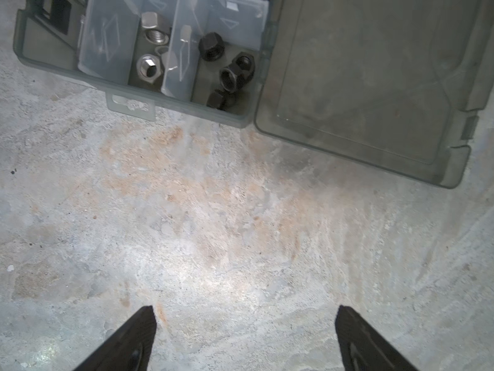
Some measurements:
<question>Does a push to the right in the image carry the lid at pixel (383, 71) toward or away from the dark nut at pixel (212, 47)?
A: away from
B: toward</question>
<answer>A: away from</answer>
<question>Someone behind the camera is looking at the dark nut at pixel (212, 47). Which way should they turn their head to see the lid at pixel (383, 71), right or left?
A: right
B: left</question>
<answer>A: right</answer>
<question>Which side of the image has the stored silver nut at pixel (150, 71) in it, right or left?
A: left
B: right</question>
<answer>A: left</answer>
